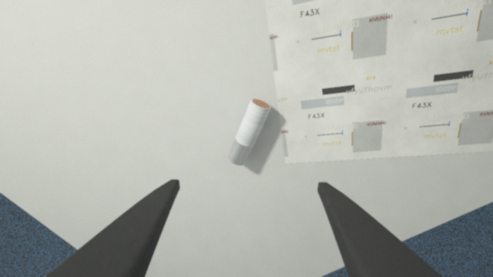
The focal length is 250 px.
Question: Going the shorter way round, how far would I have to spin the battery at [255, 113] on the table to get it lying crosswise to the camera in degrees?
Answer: 69 deg

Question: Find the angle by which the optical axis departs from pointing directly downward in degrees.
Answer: 27 deg

